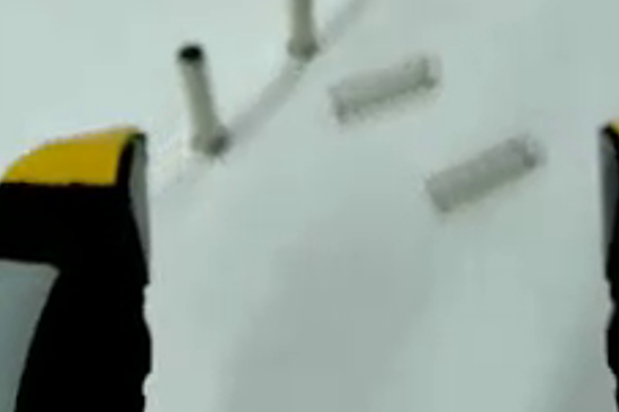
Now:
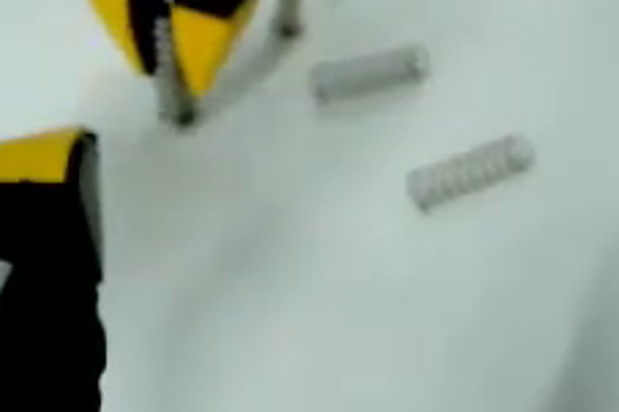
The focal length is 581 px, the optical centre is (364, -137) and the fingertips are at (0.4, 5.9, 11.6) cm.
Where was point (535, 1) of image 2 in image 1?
out of view
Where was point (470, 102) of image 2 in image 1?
[481, 102]
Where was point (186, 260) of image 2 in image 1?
[225, 278]
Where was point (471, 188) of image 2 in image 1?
[487, 188]
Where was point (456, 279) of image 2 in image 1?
[476, 276]
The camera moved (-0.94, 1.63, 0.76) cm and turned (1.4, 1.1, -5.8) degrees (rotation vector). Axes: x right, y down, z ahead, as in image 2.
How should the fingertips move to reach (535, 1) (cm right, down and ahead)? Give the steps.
Match in image 1: out of view, so can't triangulate
Estimated depth: about 32.7 cm
Right of the camera: about 10.1 cm
Down from the camera: about 8.2 cm
Offset = (right, down, depth) - fingertips = (10.1, 8.2, 32.7) - (0.4, 5.9, 11.6) = (9.7, 2.3, 21.1) cm
Between the fingers? no
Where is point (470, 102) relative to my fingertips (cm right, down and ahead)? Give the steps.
Match in image 1: (481, 102)
Lens distortion: too large to triangulate
Estimated depth: about 24.6 cm
Right of the camera: about 4.8 cm
Down from the camera: about 10.9 cm
Offset = (right, down, depth) - fingertips = (4.8, 10.9, 24.6) - (0.4, 5.9, 11.6) = (4.4, 5.0, 13.0) cm
Between the fingers? no
